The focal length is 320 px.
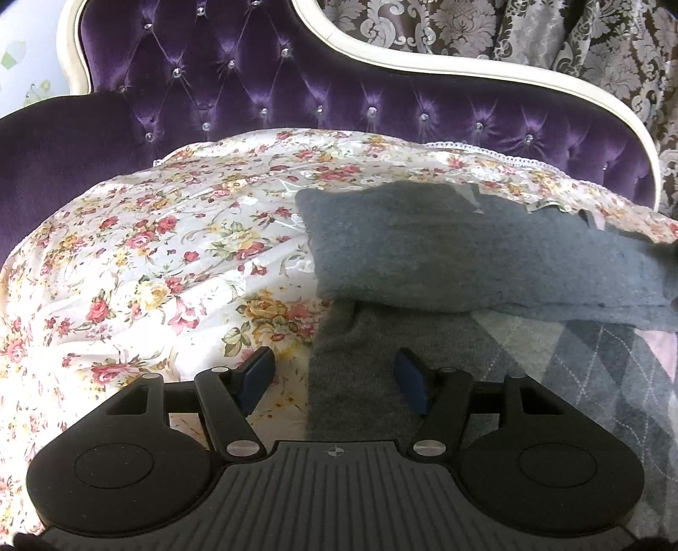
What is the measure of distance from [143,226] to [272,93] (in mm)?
351

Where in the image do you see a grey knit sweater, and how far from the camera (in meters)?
(444, 246), 0.214 meters

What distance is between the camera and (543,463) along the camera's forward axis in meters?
0.046

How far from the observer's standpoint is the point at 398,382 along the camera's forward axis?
0.126m

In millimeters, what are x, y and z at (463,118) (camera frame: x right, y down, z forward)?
(213, -271, 437)

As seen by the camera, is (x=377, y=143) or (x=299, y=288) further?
(x=377, y=143)

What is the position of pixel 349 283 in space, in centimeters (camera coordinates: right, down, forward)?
(0.9, 0.0, 17.7)

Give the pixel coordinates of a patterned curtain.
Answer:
(508, 30)

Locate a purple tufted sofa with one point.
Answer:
[296,96]

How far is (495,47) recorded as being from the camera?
0.381m

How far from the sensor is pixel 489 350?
0.147 m

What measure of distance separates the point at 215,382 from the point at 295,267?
0.115 m

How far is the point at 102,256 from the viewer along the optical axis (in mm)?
211

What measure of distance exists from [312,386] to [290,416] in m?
0.016

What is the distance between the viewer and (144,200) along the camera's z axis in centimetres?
28.7

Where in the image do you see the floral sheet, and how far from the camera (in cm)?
(169, 237), 23.0 cm

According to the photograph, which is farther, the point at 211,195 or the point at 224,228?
the point at 211,195

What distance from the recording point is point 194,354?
15.1 cm

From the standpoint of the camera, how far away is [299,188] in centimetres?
29.9

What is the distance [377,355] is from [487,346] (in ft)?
0.198

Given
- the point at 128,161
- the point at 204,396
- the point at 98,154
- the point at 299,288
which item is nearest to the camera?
the point at 204,396
